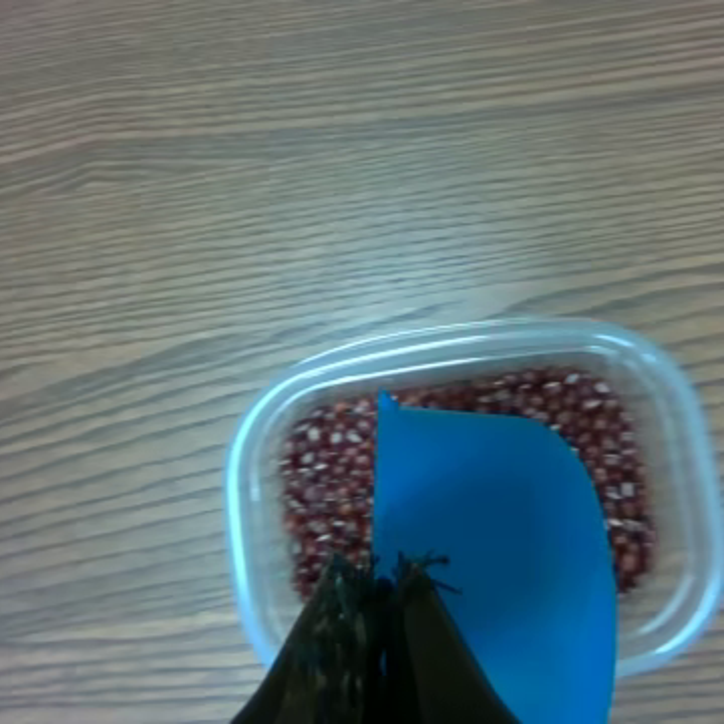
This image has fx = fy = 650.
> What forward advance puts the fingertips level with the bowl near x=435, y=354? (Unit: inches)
Projected onto the approach axis, the distance from the fingertips to the bowl near x=435, y=354 comes to 5.0 inches.
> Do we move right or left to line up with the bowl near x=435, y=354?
For alignment with the bowl near x=435, y=354, the direction of travel is right.
